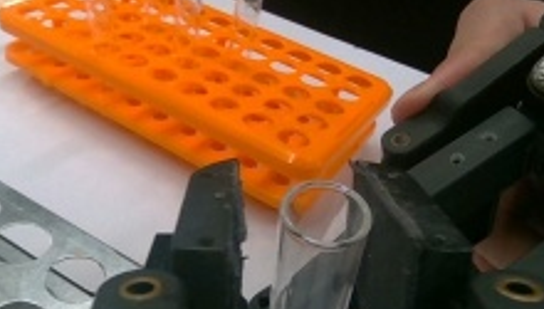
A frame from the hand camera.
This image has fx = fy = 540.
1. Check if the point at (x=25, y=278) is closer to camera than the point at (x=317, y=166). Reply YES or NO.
YES
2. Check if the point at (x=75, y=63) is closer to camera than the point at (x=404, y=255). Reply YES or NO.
NO
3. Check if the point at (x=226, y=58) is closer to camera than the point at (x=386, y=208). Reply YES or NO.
NO
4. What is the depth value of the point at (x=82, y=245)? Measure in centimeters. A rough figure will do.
17 cm
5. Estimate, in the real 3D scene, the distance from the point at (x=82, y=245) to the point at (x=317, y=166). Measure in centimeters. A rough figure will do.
14 cm
